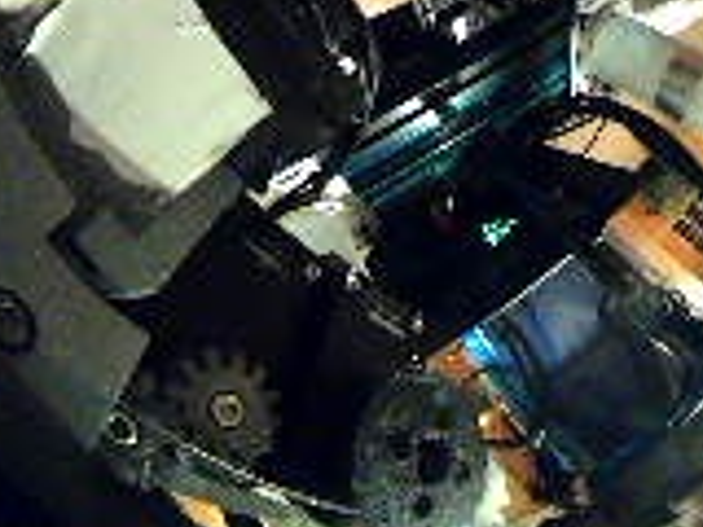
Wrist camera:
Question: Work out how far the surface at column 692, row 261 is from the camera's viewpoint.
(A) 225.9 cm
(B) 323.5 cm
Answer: B

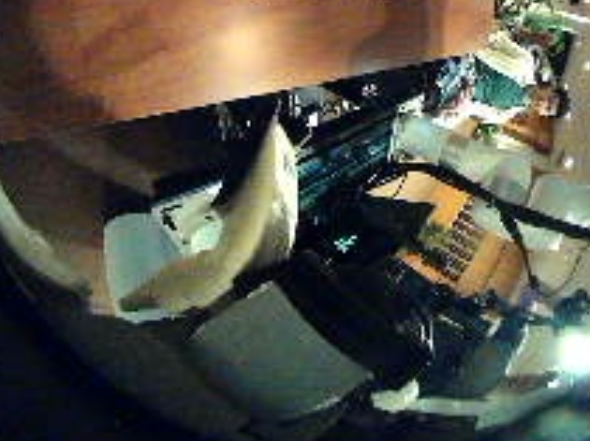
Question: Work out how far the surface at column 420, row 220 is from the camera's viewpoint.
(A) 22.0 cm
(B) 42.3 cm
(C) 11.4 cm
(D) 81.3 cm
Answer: B

